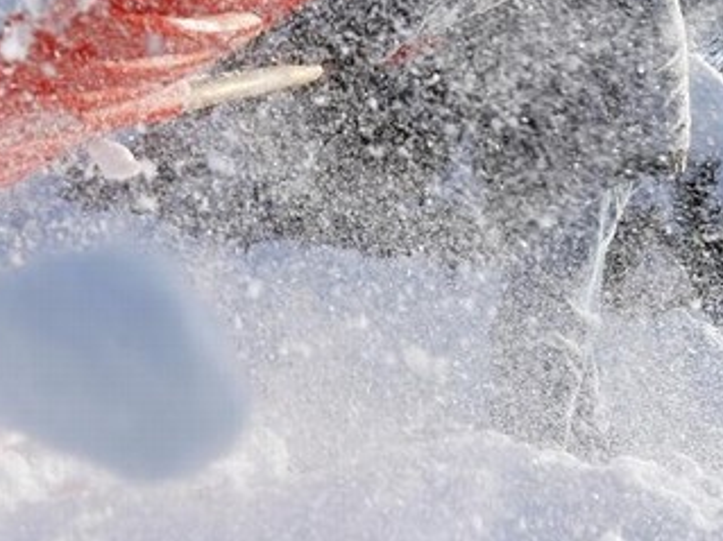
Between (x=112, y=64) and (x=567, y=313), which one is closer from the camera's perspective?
(x=112, y=64)

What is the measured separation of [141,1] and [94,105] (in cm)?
36

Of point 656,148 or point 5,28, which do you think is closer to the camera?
point 5,28

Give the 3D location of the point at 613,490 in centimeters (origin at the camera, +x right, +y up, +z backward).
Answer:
(30, -27, -117)

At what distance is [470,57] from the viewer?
2047 millimetres

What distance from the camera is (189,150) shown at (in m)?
2.63

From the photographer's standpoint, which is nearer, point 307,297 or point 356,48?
point 356,48

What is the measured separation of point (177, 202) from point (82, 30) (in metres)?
1.18

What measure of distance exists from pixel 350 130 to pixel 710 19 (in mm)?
6644

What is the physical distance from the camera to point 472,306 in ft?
10.7

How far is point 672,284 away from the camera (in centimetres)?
443

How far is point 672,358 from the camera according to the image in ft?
12.5

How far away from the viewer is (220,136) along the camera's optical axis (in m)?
2.66

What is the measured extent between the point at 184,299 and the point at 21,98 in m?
0.62

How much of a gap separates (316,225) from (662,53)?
125 cm

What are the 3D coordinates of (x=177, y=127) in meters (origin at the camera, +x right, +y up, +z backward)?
(-0.54, 0.42, -2.49)

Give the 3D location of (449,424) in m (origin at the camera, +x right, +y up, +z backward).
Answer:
(0.19, -0.35, -2.12)

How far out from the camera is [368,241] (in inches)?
120

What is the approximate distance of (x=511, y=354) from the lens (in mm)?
2042

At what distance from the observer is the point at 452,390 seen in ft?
8.12

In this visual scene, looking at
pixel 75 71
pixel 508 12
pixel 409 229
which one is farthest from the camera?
pixel 409 229

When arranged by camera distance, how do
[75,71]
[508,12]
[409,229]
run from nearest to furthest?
[75,71]
[508,12]
[409,229]

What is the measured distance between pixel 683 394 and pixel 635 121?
58.7 inches
